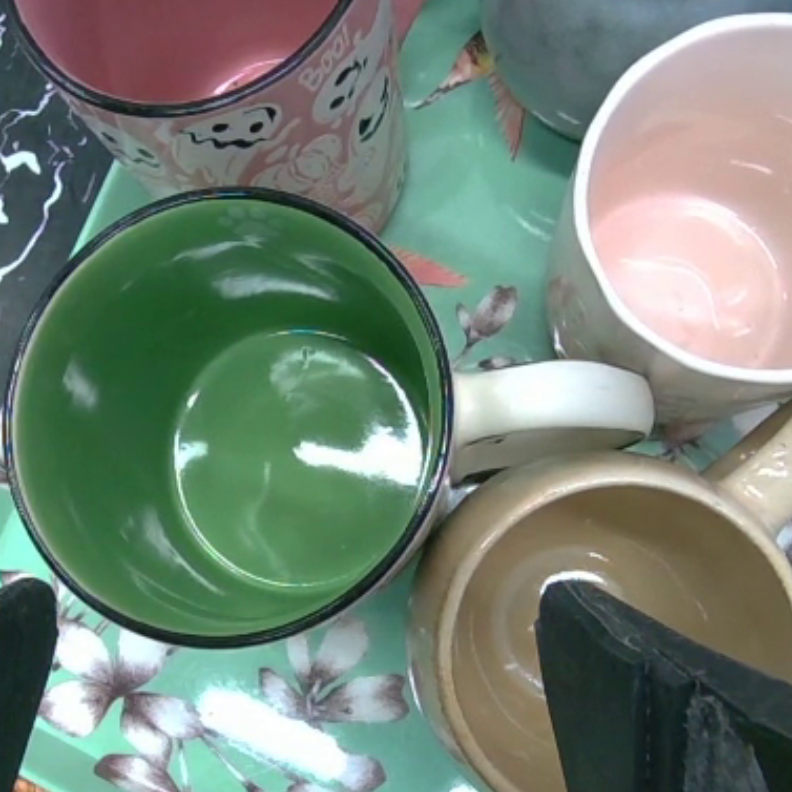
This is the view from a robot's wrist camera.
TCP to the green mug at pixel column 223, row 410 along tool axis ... 12.2 cm
